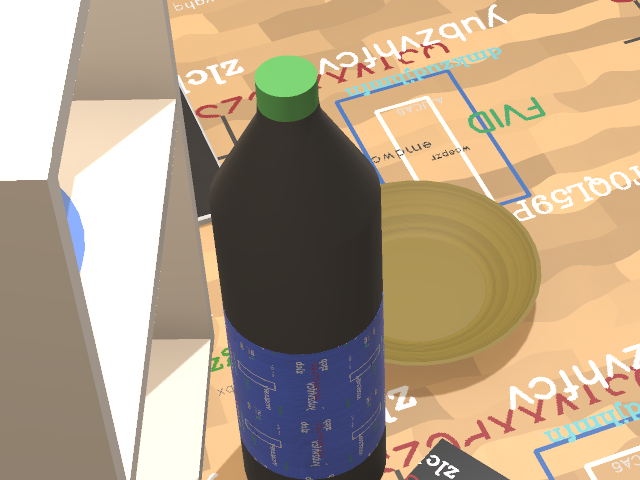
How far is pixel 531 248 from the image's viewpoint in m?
1.069

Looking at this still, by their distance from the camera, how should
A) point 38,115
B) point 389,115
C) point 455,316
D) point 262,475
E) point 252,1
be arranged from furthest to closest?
point 252,1
point 389,115
point 455,316
point 262,475
point 38,115

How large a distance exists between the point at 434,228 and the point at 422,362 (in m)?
0.132

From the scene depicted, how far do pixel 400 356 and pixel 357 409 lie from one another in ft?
0.408

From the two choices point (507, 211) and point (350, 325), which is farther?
point (507, 211)

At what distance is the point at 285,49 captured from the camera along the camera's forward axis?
125.5 cm

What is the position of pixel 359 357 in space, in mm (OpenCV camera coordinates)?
(21, 63, 868)

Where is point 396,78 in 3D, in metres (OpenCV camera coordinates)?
(0.058, -0.123, 1.227)

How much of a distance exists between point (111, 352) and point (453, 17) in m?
0.592

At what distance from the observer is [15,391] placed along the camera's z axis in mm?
638

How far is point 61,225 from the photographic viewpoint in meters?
0.573

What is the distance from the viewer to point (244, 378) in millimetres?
888

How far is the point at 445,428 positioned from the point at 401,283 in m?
0.120

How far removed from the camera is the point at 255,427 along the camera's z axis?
0.915 meters

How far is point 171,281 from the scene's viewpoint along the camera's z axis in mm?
1001

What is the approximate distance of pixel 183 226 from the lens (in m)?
0.964

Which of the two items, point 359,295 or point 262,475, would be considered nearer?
point 359,295

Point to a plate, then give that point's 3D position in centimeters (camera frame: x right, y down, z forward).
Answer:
[451, 272], at (8.9, 2.2, 108.4)
